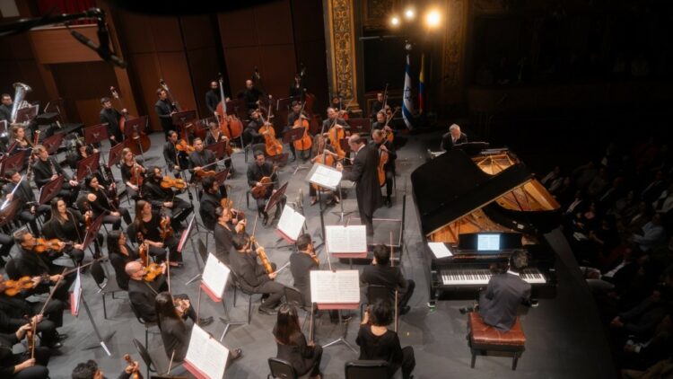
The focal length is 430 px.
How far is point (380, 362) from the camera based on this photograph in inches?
148

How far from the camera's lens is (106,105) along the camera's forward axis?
10.2 meters

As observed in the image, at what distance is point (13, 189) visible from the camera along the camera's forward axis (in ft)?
23.6

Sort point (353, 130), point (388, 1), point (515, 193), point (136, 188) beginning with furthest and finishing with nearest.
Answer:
point (388, 1) > point (353, 130) > point (136, 188) > point (515, 193)

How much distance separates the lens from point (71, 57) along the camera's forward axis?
12047 mm

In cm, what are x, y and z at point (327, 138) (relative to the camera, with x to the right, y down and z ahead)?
(-19, -104, 885)

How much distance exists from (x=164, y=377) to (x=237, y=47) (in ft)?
35.8

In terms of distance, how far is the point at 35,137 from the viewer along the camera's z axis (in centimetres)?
967

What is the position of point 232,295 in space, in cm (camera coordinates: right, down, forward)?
(-148, 151, 619)

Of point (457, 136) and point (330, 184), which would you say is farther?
point (457, 136)

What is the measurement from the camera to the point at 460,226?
5.56m

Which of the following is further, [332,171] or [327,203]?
[327,203]

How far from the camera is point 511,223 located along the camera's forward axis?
526 centimetres

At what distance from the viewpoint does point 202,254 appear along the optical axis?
5.71m

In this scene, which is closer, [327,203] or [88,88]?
[327,203]

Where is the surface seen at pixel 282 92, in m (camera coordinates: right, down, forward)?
(-1.67, -2.97, 13.33)

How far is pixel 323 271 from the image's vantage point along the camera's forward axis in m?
4.56

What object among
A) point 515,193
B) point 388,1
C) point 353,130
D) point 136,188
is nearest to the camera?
point 515,193

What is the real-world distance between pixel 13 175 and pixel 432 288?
22.1 ft

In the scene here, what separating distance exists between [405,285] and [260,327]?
197cm

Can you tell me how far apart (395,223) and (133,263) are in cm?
412

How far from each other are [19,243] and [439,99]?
1014cm

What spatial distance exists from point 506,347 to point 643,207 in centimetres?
395
